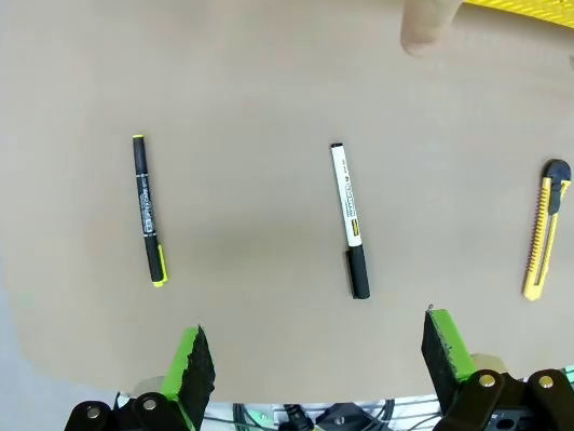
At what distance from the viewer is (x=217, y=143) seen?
0.317 m

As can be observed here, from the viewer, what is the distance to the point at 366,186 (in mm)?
326

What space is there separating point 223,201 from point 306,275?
9.7 centimetres

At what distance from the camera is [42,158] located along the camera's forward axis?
0.316 meters

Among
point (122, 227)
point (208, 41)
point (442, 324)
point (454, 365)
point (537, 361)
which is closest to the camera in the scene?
point (454, 365)

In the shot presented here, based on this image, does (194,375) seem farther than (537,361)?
No

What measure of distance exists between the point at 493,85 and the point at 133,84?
323 mm

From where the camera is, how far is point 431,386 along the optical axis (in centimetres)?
36.7

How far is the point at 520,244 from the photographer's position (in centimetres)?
34.0

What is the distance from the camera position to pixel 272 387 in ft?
1.188

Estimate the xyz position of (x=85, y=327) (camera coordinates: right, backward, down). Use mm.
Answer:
(-204, -348, 114)

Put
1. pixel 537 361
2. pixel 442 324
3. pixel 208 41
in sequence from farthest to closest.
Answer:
pixel 537 361 > pixel 208 41 > pixel 442 324

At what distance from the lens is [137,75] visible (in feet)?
1.000

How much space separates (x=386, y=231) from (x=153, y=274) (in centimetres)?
20.9

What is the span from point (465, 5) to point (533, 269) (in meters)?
0.264

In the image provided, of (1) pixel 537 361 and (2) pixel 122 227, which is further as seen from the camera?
(1) pixel 537 361

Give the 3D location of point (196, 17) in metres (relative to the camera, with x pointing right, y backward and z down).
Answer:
(-0.077, -0.296, -0.167)

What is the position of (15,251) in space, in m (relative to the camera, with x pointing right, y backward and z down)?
(-0.279, -0.332, 0.038)

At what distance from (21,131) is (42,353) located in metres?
0.239

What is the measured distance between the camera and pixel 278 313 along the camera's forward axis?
0.347 m

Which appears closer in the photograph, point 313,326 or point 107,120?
point 107,120

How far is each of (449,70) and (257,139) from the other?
18.0 centimetres

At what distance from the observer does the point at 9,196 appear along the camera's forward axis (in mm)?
322
